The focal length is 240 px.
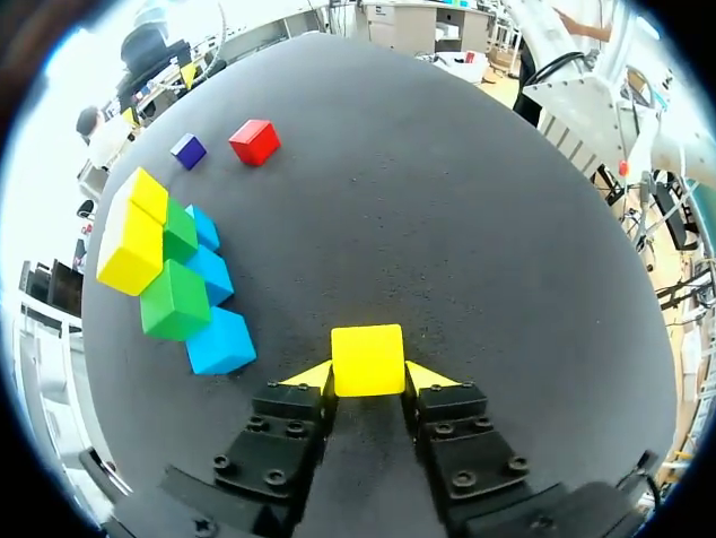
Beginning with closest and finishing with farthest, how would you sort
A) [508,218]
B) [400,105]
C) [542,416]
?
[542,416] < [508,218] < [400,105]

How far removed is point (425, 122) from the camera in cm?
18.8

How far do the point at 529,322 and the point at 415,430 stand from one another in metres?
0.099

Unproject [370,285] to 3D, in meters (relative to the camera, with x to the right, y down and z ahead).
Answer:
(0.008, 0.010, 0.141)

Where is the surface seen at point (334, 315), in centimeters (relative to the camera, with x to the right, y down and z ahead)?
(-1.4, 2.7, 13.7)

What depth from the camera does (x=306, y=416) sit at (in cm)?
6.9

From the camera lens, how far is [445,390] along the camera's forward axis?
7.7 cm

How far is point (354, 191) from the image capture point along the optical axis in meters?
0.167

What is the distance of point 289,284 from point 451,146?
0.170 m

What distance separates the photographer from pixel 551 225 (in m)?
0.138

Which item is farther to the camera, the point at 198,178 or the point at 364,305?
the point at 198,178

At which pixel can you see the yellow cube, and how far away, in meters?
(366, 358), 0.094 meters

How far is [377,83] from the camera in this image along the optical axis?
226mm

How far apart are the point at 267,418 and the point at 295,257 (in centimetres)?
10.5

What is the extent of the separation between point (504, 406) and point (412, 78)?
1.141ft

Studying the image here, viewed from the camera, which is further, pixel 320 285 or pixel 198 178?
pixel 198 178

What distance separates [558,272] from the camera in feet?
0.411

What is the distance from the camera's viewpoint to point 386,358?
0.093 metres
